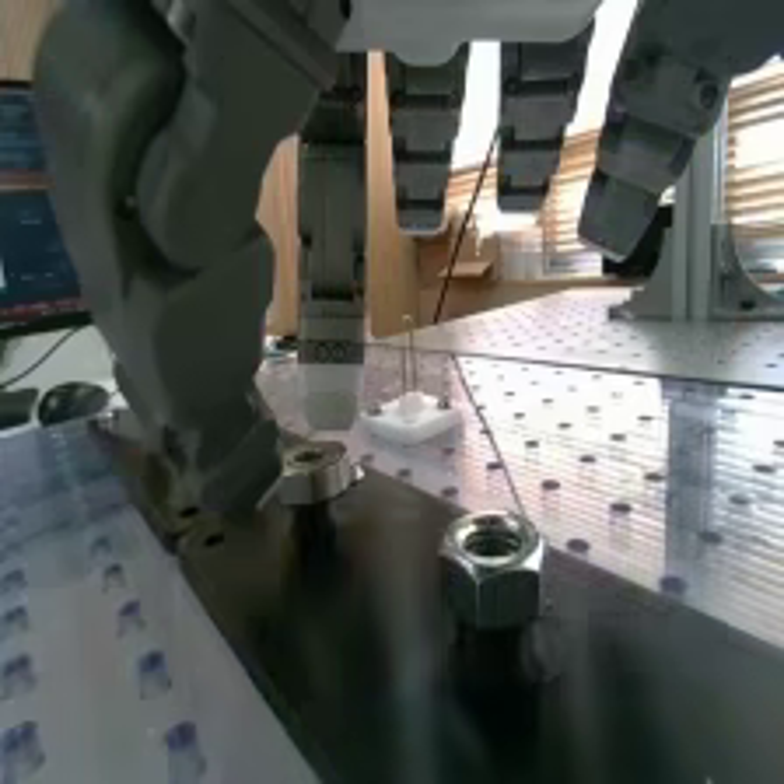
A grasp on the large silver nut at (491, 561) requires a jaw opening of about 0.7 in.
The picture puts the large silver nut at (491, 561) at a depth of 3.3 in.
